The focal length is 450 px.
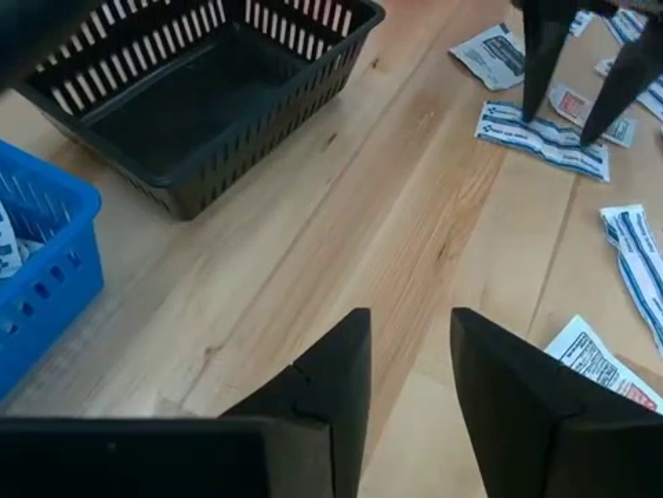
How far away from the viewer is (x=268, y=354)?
0.199 metres

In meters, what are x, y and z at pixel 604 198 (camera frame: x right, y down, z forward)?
(0.168, -0.031, 0.261)

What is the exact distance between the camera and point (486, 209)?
9.80 inches

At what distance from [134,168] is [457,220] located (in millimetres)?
160

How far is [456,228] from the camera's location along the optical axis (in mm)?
240

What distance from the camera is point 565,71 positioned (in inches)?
12.59

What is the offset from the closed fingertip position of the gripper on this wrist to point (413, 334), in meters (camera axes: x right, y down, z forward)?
(0.019, 0.020, 0.100)

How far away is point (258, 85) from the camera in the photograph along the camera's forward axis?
281mm

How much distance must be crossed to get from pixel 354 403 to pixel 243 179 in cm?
18.9

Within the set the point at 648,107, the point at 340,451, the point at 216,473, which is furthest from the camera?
the point at 648,107

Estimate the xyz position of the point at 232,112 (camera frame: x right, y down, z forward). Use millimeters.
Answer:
(-57, -79, 267)

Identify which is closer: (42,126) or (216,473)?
(216,473)

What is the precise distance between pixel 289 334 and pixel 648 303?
191 mm

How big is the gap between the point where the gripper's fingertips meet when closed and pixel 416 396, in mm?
99

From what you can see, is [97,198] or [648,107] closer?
[97,198]

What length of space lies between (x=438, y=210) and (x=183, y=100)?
0.161 meters

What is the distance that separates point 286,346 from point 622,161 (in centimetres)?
24.7

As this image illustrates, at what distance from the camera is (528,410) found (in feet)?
0.206

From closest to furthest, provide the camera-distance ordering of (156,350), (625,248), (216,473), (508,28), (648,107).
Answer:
(216,473), (156,350), (625,248), (648,107), (508,28)

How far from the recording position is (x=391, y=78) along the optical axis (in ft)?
0.976

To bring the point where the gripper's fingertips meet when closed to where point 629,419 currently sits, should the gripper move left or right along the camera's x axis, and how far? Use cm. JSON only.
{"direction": "right", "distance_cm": 1.7}

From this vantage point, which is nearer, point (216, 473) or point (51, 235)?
point (216, 473)

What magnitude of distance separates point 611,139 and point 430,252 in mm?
167

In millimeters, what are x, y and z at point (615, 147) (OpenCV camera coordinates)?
(192, -69, 284)

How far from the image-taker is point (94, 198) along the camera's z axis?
16.2cm

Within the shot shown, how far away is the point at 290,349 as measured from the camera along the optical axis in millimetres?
201

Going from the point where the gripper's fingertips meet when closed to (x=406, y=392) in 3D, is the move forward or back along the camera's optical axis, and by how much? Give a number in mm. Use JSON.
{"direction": "forward", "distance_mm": 87}
